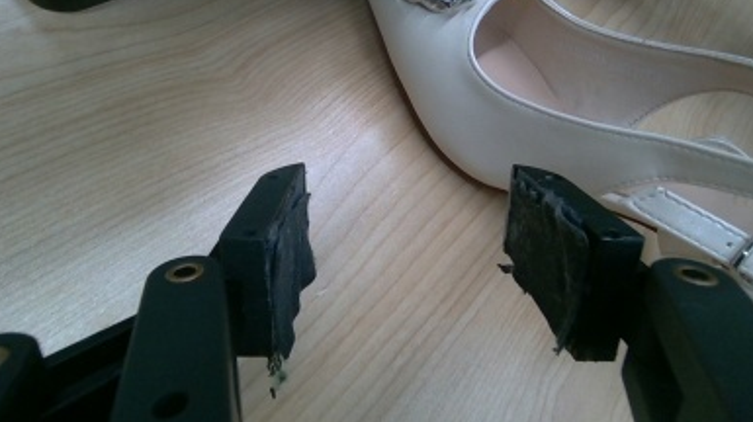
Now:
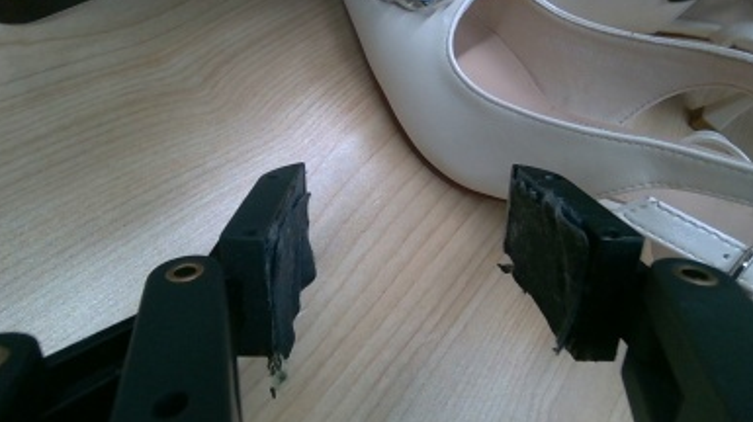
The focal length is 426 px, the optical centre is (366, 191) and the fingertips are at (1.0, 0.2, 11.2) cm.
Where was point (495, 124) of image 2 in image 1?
[512, 119]
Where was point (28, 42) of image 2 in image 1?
[76, 28]
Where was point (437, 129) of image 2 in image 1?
[455, 124]
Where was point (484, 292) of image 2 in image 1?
[494, 282]
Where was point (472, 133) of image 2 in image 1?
[489, 129]
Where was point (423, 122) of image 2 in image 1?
[442, 117]
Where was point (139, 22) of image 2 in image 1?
[177, 14]
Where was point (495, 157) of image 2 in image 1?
[510, 152]
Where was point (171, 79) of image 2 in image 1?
[205, 68]
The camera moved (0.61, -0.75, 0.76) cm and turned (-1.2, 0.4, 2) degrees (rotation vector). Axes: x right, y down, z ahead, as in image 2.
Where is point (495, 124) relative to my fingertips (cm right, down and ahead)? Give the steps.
In image 1: (512, 119)
Lens distortion: small
With the camera's turn undone = (512, 119) rotated by (1.2, -0.4, -2) degrees = (506, 105)
Disparity in y = 105 - 124 = -19 px
Pixels from centre = 105 - 191 = -86 px
Depth = (focal length × move down - pixels from centre × move ahead) / disparity = (426 × (-0.75) - (-86) × 0.76) / (-19) = (-319.5 - (-65.36)) / (-19) = -254.14 / (-19) = 13.4 cm
Right of the camera = (x - centre x) × depth / focal length = (495 - 366) × 13.4 / 426 = 4.1 cm
Down from the camera = (y - centre y) × depth / focal length = (124 - 191) × 13.4 / 426 = -2.1 cm
From the fingertips = (right, down, depth) - fingertips = (4.1, -2.1, 13.4) - (1.0, 0.2, 11.2) = (3.1, -2.3, 2.2) cm
Would the fingertips close on that exact spot? no
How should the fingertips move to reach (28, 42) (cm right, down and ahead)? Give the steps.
In image 1: (76, 28)
Lens distortion: small
With the camera's turn undone = (76, 28) rotated by (1.2, -0.4, -2) degrees = (64, 27)
Disparity in x = 64 - 28 = 36 px
Pixels from centre = 64 - 366 = -302 px
Depth = (focal length × move right - pixels from centre × move ahead) / disparity = (426 × 0.61 - (-302) × 0.76) / 36 = (259.86 - (-229.52)) / 36 = 489.38 / 36 = 13.6 cm
Right of the camera = (x - centre x) × depth / focal length = (28 - 366) × 13.6 / 426 = -10.8 cm
Down from the camera = (y - centre y) × depth / focal length = (42 - 191) × 13.6 / 426 = -4.8 cm
From the fingertips = (right, down, depth) - fingertips = (-10.8, -4.8, 13.6) - (1.0, 0.2, 11.2) = (-11.8, -5.0, 2.4) cm
Would the fingertips close on that exact spot? no
